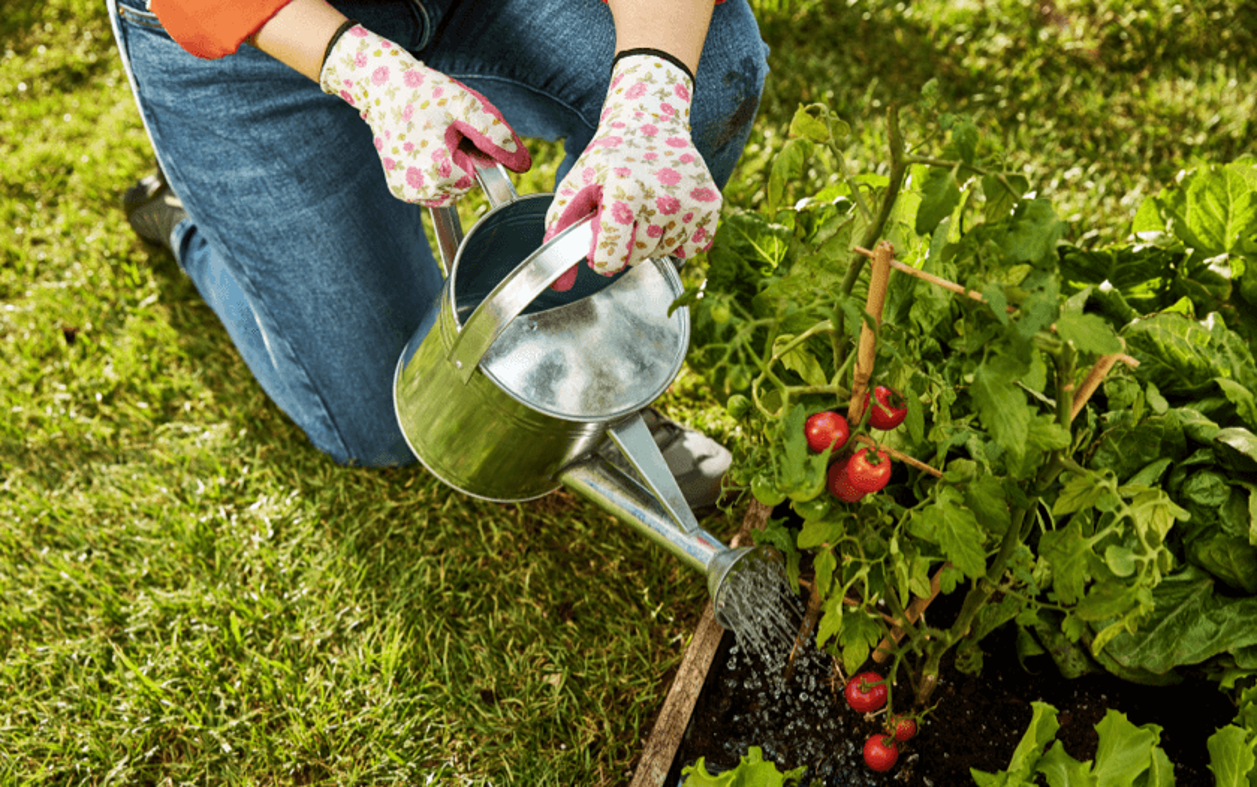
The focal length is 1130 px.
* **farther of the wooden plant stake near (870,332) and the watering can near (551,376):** The watering can.
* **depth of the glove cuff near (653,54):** 91.8 centimetres.
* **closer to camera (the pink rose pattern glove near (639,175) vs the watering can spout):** The pink rose pattern glove.
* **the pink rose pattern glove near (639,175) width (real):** 10.7 centimetres.
